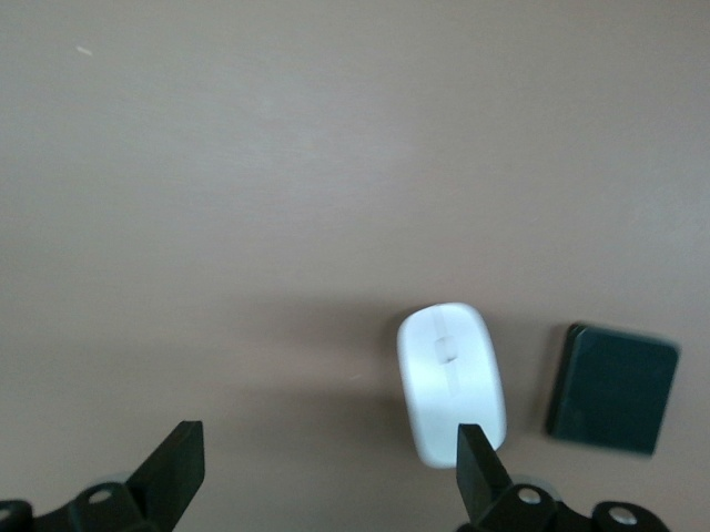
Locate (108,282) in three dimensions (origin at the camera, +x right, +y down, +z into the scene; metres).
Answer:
(-0.169, 0.008, 0.288)

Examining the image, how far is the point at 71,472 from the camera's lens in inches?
11.86

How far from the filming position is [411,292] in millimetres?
294

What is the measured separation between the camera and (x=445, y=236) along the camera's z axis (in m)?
0.291

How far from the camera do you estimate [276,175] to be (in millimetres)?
284

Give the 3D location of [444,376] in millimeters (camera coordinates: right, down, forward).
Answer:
(55, 68, 276)

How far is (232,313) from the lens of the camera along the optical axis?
293mm

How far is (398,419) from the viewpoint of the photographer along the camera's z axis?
304 mm

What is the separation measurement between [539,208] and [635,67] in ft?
0.364

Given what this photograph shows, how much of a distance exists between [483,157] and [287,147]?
130mm

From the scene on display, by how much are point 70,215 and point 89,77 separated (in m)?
0.090

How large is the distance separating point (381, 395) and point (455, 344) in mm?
66

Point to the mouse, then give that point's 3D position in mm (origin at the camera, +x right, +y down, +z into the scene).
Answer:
[449, 377], at (59, 69, 276)

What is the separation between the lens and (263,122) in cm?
28.0

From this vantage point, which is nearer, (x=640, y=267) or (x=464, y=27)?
(x=464, y=27)

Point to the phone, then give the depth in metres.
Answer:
[612,386], 0.291 metres

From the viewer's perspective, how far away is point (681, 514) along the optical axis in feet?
1.038
